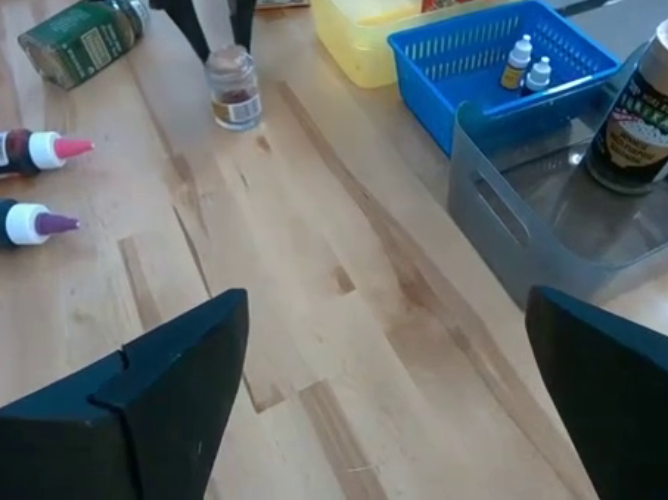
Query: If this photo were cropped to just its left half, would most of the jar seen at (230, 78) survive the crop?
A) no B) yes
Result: B
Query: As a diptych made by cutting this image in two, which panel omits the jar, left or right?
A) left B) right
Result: B
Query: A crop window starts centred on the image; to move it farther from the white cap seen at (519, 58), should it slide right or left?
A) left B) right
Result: A
